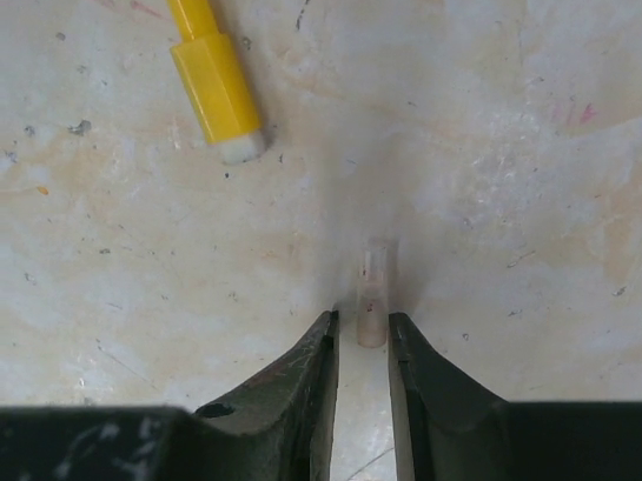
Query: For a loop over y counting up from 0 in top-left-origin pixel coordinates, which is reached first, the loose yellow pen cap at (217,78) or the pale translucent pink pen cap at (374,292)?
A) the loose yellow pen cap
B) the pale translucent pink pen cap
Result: A
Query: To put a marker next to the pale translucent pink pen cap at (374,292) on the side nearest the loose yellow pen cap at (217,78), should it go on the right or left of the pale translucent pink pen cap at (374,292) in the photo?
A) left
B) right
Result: A
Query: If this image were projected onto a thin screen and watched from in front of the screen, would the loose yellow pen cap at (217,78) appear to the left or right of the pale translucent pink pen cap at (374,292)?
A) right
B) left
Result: B
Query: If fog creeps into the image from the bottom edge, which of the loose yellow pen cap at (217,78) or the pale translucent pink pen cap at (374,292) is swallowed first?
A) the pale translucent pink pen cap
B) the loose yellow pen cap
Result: A
